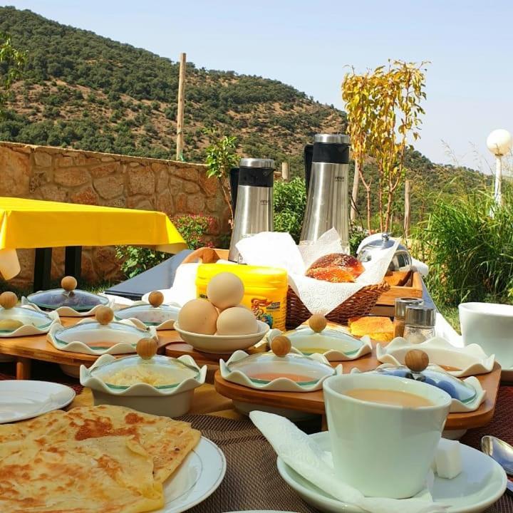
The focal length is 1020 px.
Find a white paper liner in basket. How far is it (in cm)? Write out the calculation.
Position in the image: (301, 262)
Opposite edges: (236, 246), (380, 282)
Size in the image = √((380 − 236)² + (282 − 246)²) = 148 px
Actual size ≈ 22.5 cm
Distance = focal length × actual size ÷ size in the image = 1020 × 22.5 ÷ 148 = 155.1 cm
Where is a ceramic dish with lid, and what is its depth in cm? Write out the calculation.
Position in the image: (437, 378)
Opposite edges: (353, 370), (484, 400)
Size in the image = √((484 − 353)² + (400 − 370)²) = 134 px
Actual size ≈ 13.4 cm
Distance = focal length × actual size ÷ size in the image = 1020 × 13.4 ÷ 134 = 102.0 cm
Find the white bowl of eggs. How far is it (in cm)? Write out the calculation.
Position in the image: (220, 318)
Opposite edges: (174, 323), (267, 324)
Size in the image = √((267 − 174)² + (324 − 323)²) = 93 px
Actual size ≈ 10.5 cm
Distance = focal length × actual size ÷ size in the image = 1020 × 10.5 ÷ 93 = 115.2 cm
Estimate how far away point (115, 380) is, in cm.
103.9
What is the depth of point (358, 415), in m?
0.853
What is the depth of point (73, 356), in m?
1.123
